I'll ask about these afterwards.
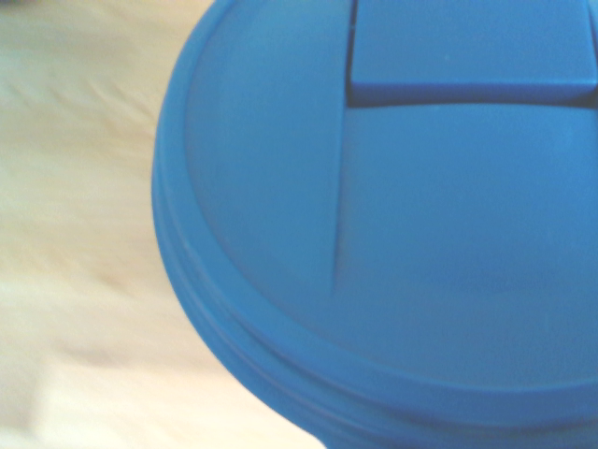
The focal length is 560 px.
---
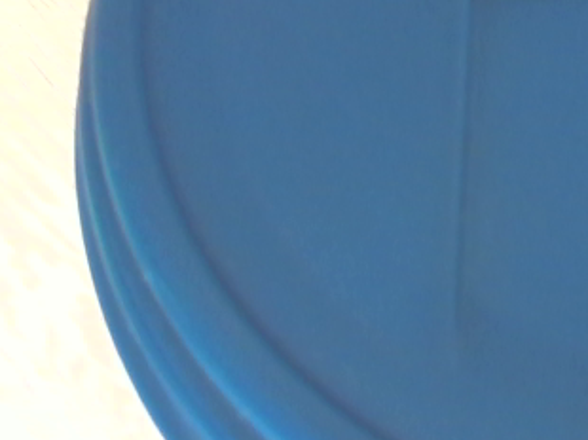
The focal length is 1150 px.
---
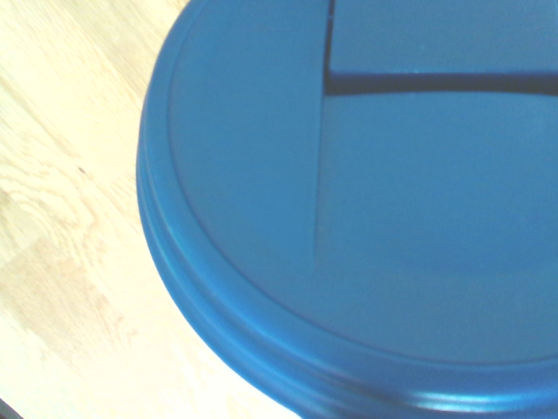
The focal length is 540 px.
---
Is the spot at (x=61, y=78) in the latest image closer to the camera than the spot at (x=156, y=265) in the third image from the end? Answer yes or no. Yes.
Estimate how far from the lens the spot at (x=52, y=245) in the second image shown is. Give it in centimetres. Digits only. 43.8
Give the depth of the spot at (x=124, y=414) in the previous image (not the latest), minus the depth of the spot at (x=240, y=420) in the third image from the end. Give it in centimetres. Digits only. 11.2
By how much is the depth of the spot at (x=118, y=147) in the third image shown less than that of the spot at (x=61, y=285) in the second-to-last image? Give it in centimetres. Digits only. 8.2
